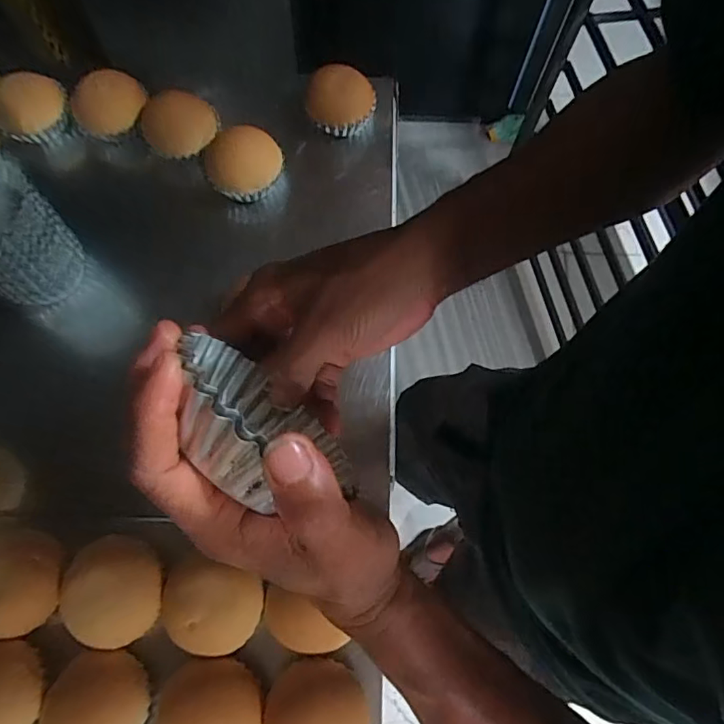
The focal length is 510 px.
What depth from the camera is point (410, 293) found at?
27.2cm

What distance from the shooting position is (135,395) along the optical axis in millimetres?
767

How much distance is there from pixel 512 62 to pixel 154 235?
1.182 m

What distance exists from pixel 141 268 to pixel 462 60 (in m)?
1.141

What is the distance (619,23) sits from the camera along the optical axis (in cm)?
95.6

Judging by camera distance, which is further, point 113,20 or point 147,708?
point 113,20

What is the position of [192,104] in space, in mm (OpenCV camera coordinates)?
(-209, -318, 634)

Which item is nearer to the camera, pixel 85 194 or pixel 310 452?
pixel 310 452

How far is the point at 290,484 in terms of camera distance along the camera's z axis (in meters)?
0.176

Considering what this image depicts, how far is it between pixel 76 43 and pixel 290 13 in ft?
2.007

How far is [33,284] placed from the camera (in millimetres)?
541

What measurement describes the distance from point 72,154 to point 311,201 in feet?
1.038

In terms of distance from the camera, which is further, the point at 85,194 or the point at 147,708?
the point at 85,194

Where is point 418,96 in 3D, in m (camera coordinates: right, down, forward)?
(0.170, -0.791, 1.535)

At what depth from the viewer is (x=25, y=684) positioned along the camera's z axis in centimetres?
44.4

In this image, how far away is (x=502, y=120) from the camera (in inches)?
58.83

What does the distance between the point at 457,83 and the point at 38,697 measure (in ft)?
5.405

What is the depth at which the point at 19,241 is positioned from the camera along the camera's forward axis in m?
0.489

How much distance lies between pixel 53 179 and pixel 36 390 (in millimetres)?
287

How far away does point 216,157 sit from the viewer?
613 millimetres

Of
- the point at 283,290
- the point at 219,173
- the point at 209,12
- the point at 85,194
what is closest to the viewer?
the point at 283,290

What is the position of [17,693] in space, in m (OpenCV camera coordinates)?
(-0.294, 0.283, 0.439)

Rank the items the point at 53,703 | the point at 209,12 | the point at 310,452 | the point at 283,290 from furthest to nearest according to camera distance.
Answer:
the point at 209,12, the point at 53,703, the point at 283,290, the point at 310,452
